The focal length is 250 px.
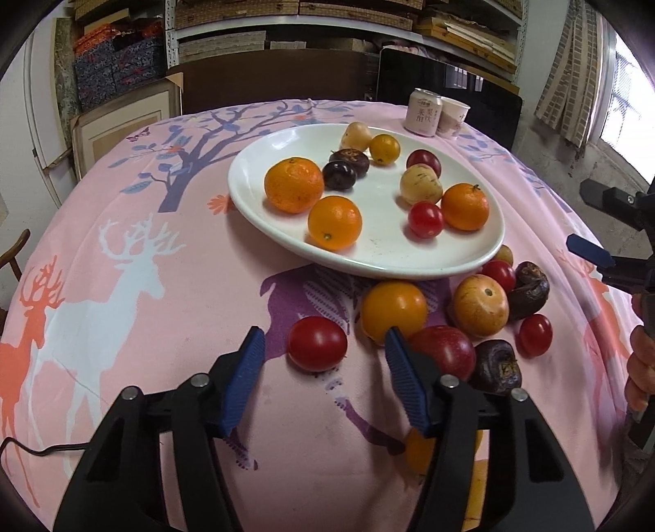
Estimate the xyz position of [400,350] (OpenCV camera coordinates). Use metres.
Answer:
(0.031, 0.033, 0.096)

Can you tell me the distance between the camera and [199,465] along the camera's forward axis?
0.041m

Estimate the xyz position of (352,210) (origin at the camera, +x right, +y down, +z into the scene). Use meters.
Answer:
(0.019, -0.038, 0.159)

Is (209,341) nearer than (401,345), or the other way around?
(401,345)

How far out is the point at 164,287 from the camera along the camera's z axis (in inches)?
6.07

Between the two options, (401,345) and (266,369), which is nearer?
(401,345)

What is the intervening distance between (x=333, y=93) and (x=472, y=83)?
168.4 cm

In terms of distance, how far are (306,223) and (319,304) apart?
2.65 inches

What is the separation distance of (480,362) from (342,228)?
116 mm

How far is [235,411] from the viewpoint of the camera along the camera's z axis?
71 millimetres

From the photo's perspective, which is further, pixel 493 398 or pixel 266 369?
pixel 266 369

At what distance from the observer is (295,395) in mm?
120

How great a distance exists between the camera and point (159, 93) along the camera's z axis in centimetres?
70.4

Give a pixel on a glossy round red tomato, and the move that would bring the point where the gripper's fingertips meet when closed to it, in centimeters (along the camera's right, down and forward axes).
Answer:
(317, 343), offset (-0.2, 0.1, -1.3)

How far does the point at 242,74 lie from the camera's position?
797mm

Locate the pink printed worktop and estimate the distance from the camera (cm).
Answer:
[164, 287], 15.5 cm

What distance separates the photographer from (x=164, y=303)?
0.147m

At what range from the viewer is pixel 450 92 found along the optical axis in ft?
5.590

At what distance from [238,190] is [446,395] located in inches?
7.11
